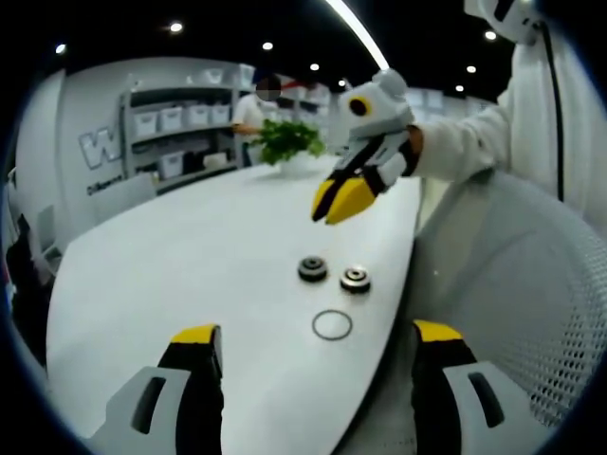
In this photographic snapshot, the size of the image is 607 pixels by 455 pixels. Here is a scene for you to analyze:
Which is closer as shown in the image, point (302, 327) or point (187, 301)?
point (302, 327)

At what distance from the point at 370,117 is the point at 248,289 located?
26.9cm

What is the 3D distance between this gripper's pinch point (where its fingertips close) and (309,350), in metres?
0.091

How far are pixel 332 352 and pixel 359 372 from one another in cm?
3.6

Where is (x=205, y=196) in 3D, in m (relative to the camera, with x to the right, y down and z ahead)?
(-0.435, -0.147, 0.742)

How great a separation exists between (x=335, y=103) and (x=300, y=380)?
5.719 meters

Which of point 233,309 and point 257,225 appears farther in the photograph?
point 257,225

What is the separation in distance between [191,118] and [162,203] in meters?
1.576

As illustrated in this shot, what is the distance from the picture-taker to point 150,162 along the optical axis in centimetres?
181.9

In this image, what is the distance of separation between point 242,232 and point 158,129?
2.068 m

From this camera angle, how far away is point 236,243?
15.19 inches

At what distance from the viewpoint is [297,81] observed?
3.330 metres

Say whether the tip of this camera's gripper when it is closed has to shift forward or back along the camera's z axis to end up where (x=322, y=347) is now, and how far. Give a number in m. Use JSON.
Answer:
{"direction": "forward", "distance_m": 0.068}

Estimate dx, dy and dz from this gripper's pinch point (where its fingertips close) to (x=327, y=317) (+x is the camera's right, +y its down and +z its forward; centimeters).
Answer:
(1.7, 4.1, 10.6)

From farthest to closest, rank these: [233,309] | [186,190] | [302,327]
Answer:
[186,190]
[233,309]
[302,327]

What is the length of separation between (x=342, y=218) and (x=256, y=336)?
156 millimetres

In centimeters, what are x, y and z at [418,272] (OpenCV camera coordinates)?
(18.3, 6.8, 30.2)

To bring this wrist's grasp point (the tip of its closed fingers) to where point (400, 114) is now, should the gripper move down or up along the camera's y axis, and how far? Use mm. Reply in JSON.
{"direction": "up", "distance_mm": 184}

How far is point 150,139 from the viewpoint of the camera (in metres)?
1.422

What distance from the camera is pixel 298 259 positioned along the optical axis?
0.332 metres

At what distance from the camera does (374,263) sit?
1.024 feet

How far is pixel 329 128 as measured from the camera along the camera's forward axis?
15.481 feet

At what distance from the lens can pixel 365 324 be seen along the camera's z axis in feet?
0.679

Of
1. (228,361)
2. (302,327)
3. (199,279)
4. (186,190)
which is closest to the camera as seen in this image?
(228,361)

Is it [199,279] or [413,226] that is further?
[413,226]

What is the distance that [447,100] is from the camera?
326.2 cm

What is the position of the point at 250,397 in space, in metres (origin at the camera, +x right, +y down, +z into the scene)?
(-0.054, 0.149, 0.130)
